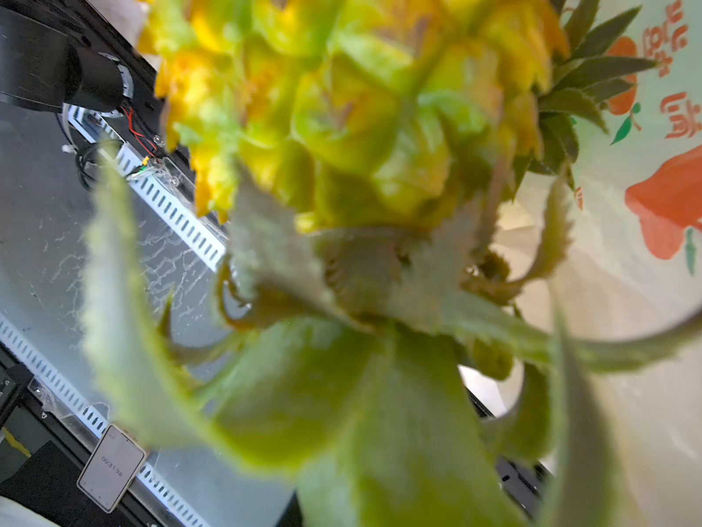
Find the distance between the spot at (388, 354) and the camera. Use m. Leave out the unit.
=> 0.079
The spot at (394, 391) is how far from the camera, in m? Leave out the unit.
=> 0.075
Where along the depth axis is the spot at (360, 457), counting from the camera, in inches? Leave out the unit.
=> 2.6
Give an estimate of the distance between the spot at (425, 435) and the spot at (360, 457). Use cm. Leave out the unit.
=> 1.6
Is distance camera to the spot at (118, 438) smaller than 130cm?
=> Yes
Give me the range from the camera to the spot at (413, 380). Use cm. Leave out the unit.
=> 7.7
